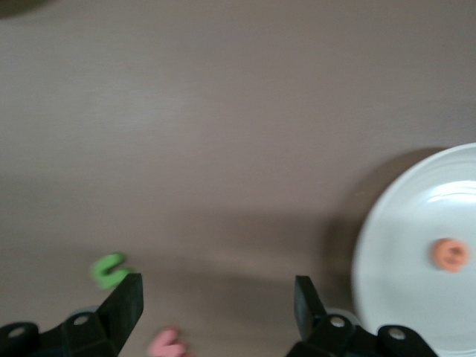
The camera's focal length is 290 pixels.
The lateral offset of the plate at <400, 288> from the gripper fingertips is 0.143 meters to the right.
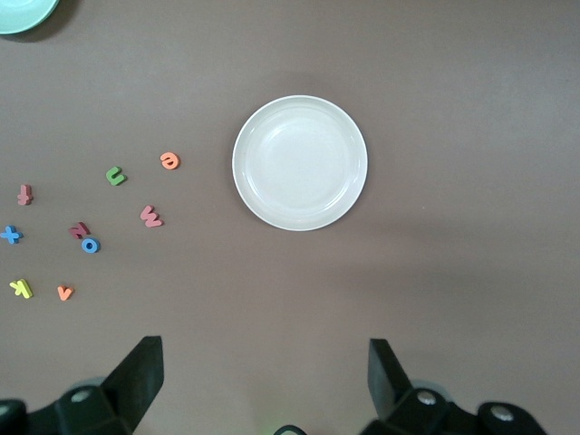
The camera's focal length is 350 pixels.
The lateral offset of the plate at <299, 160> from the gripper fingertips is 0.025 meters to the right.
